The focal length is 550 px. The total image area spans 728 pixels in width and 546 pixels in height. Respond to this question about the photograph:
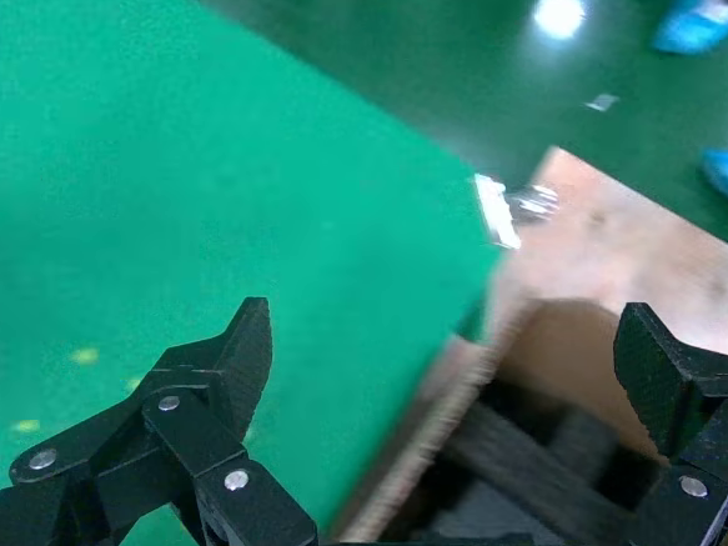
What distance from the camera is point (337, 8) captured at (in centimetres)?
68.3

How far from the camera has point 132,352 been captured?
1.636 ft

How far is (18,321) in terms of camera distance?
0.517m

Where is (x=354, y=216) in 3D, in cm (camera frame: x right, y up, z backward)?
(-0.8, 5.3, -52.4)

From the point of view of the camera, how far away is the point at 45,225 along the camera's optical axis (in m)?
0.542

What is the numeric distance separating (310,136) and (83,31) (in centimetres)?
27.1

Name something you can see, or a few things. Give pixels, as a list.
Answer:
- foam (531, 455)

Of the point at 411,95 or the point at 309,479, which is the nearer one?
the point at 309,479

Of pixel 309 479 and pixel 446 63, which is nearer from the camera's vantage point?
pixel 309 479

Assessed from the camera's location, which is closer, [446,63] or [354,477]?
[354,477]

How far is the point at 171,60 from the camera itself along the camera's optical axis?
58.1 cm

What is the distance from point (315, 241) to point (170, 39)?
27.4 centimetres

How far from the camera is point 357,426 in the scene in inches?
18.52

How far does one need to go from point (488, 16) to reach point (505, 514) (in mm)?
570

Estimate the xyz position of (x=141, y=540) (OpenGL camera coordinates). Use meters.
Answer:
(-0.178, -0.216, -0.449)

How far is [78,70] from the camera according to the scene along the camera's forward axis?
1.920 ft

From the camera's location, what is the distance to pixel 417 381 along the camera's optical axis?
482 mm

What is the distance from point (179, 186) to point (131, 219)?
5.3 cm
